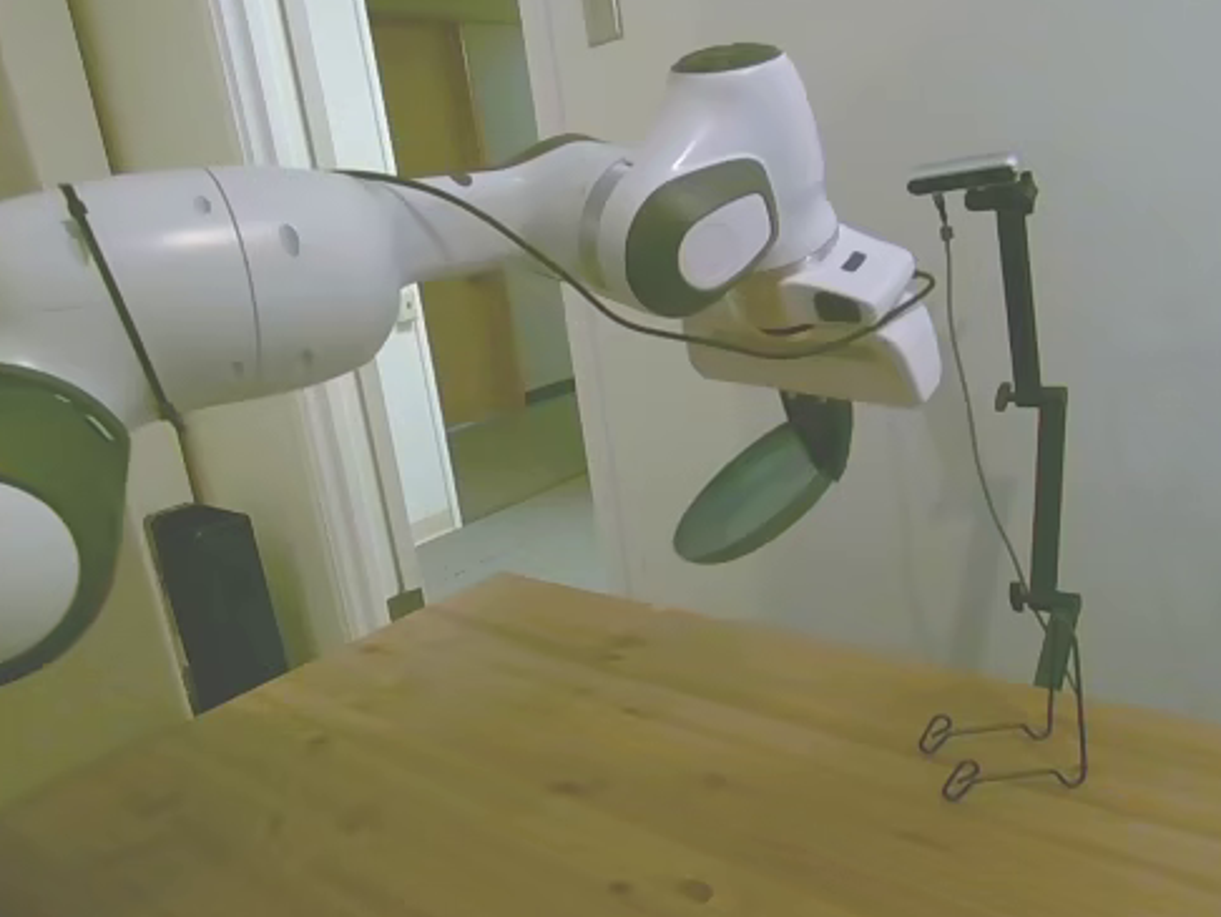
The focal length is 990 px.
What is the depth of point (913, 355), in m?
0.65
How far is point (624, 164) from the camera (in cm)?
58.9
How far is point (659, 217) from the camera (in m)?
0.56
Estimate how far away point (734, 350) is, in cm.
75.1
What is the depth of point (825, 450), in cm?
77.9
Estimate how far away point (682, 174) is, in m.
0.57
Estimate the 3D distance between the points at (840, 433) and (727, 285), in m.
0.22
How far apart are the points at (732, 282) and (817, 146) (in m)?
0.11
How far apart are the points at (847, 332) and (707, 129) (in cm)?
16.7
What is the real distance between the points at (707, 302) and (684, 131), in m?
0.10
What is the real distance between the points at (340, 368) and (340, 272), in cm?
5.1
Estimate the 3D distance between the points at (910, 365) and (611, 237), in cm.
22.0
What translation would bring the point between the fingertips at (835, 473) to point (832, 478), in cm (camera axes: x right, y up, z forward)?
-0.4, -0.4, -1.1
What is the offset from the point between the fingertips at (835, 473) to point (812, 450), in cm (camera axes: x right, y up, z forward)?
-2.2, 1.8, -2.0
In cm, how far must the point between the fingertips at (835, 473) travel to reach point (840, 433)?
5.3
